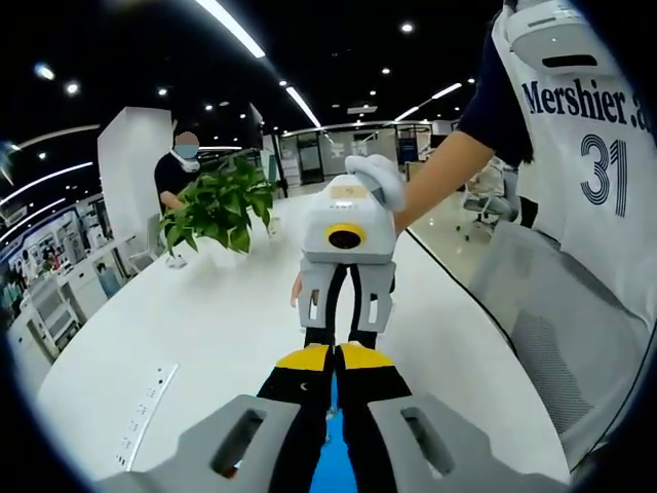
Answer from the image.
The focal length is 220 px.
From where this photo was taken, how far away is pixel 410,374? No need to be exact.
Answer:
It's about 25 centimeters away.
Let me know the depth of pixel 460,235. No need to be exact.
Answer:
It's about 243 centimeters away.
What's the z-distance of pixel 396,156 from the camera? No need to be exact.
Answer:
517 centimeters.
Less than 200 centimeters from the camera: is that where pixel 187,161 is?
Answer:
Yes
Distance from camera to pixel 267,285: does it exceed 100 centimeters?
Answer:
No
